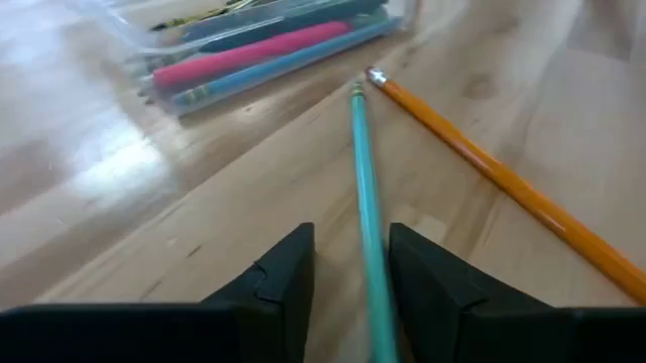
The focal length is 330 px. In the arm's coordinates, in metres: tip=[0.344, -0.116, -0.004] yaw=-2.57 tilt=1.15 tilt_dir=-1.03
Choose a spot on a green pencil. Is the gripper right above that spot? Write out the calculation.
Green pencil: pixel (366, 192)
Going straight down, the gripper lands at: (353, 248)
Gap right in the picture ≈ 0.006 m
Gap up in the picture ≈ 0.024 m
Picture right, in the arm's axes = (cos(yaw), sin(yaw)) = (cos(-2.57), sin(-2.57)) = (-0.841, -0.541)
Picture up, in the arm's axes = (-sin(yaw), cos(yaw)) = (0.541, -0.841)
Move = gap right · picture right + gap up · picture up = 0.006 · (-0.841, -0.541) + 0.024 · (0.541, -0.841) = (0.008, -0.023) m
Goal = tip + move = (0.344, -0.116) + (0.008, -0.023) = (0.352, -0.139) m
Length of the move = √(0.008² + (-0.023)²) = 0.024 m
Lined up (within 0.02 m)? 0.024 ≥ 0.02, so no
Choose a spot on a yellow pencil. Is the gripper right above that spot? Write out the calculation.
Yellow pencil: pixel (505, 176)
Going straight down, the gripper lands at: (353, 248)
Gap right in the picture ≈ 0.064 m
Gap up in the picture ≈ 0.034 m
Picture right, in the arm's axes = (cos(yaw), sin(yaw)) = (cos(-2.57), sin(-2.57)) = (-0.841, -0.541)
Picture up, in the arm's axes = (-sin(yaw), cos(yaw)) = (0.541, -0.841)
Move = gap right · picture right + gap up · picture up = 0.064 · (-0.841, -0.541) + 0.034 · (0.541, -0.841) = (-0.035, -0.063) m
Goal = tip + move = (0.344, -0.116) + (-0.035, -0.063) = (0.309, -0.179) m
Length of the move = √((-0.035)² + (-0.063)²) = 0.072 m
Lined up (within 0.02 m)? 0.072 ≥ 0.02, so no
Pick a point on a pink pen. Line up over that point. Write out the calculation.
Pink pen: pixel (247, 58)
Going straight down, the gripper lands at: (353, 248)
Gap right in the picture ≈ -0.056 m
Gap up in the picture ≈ 0.124 m
Picture right, in the arm's axes = (cos(yaw), sin(yaw)) = (cos(-2.57), sin(-2.57)) = (-0.841, -0.541)
Picture up, in the arm's axes = (-sin(yaw), cos(yaw)) = (0.541, -0.841)
Move = gap right · picture right + gap up · picture up = -0.056 · (-0.841, -0.541) + 0.124 · (0.541, -0.841) = (0.114, -0.074) m
Goal = tip + move = (0.344, -0.116) + (0.114, -0.074) = (0.458, -0.190) m
Length of the move = √(0.114² + (-0.074)²) = 0.136 m
Lined up to begin with (within 0.02 m)? 0.136 ≥ 0.02, so no
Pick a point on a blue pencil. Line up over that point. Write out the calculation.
Blue pencil: pixel (272, 69)
Going straight down, the gripper lands at: (353, 248)
Gap right in the picture ≈ -0.040 m
Gap up in the picture ≈ 0.116 m
Picture right, in the arm's axes = (cos(yaw), sin(yaw)) = (cos(-2.57), sin(-2.57)) = (-0.841, -0.541)
Picture up, in the arm's axes = (-sin(yaw), cos(yaw)) = (0.541, -0.841)
Move = gap right · picture right + gap up · picture up = -0.040 · (-0.841, -0.541) + 0.116 · (0.541, -0.841) = (0.096, -0.076) m
Goal = tip + move = (0.344, -0.116) + (0.096, -0.076) = (0.440, -0.192) m
Length of the move = √(0.096² + (-0.076)²) = 0.122 m
Lined up to begin with (within 0.02 m)? 0.122 ≥ 0.02, so no
